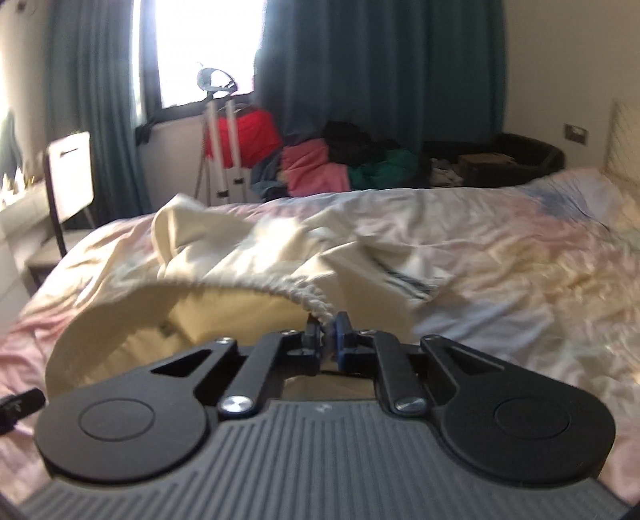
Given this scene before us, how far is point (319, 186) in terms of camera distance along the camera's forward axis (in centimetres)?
131.0

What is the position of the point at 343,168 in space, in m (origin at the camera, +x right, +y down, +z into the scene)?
(0.079, -0.387, 1.360)

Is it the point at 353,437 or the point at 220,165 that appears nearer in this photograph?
the point at 353,437

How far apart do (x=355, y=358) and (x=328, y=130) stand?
1.615 metres

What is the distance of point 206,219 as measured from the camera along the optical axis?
42.4 centimetres

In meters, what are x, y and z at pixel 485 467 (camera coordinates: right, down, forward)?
(0.027, 0.037, 0.036)

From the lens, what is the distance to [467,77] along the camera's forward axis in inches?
58.57

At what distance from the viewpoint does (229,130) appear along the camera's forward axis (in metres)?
1.238

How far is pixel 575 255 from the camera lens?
47.9 centimetres

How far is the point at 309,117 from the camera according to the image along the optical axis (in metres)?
1.515

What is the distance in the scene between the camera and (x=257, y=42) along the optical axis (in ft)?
4.322

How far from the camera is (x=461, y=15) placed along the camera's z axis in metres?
1.285

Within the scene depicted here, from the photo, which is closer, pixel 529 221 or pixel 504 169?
pixel 529 221

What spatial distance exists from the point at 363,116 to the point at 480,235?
1236mm

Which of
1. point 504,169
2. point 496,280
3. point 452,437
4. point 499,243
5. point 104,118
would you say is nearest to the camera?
point 452,437

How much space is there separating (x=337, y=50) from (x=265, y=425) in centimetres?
174.8

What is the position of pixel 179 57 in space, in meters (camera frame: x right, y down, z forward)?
(-0.899, -1.190, 1.383)

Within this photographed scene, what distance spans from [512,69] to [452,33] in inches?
18.30

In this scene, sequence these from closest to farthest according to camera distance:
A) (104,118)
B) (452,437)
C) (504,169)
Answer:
(452,437) → (504,169) → (104,118)

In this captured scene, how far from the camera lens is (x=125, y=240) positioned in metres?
0.527

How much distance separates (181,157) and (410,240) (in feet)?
5.090

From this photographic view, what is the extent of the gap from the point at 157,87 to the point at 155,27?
0.426m
